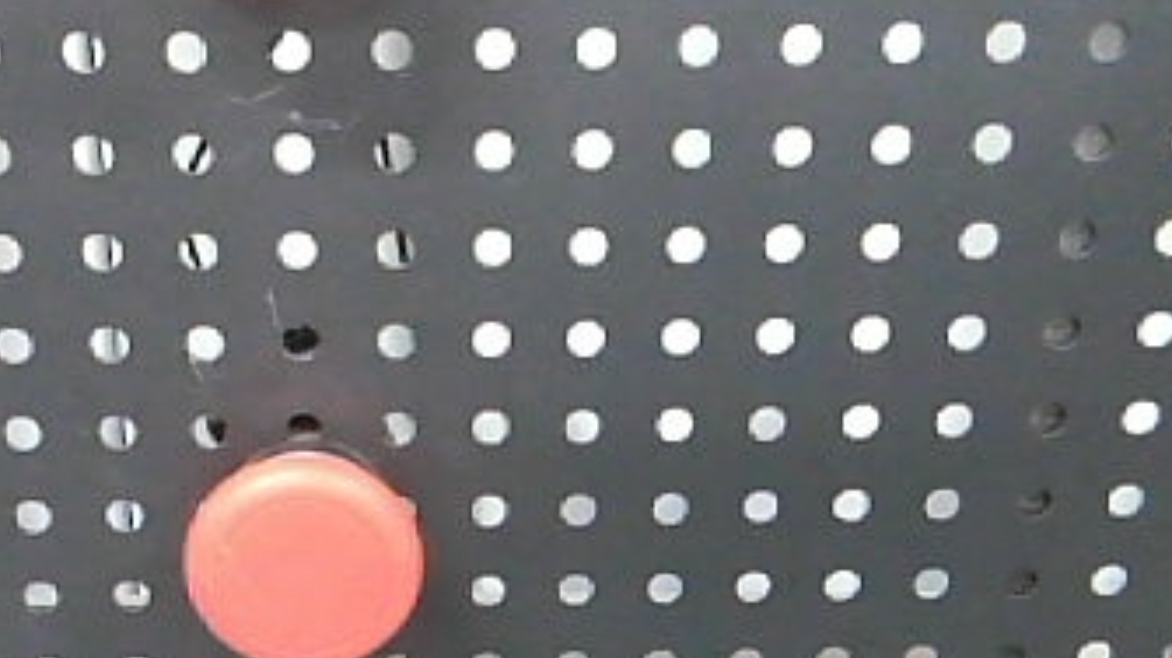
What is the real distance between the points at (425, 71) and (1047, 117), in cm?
9.9
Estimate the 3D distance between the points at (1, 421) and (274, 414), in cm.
4.6
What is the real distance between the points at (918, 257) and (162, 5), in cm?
12.7
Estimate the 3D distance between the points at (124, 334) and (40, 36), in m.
0.05
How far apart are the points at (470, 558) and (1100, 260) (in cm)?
11.6
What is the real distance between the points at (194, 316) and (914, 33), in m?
0.12
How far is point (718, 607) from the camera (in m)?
0.31
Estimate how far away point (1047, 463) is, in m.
0.30
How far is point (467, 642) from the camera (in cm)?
31.0
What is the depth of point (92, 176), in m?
0.27
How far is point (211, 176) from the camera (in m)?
0.27
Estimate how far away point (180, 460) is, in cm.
29.4
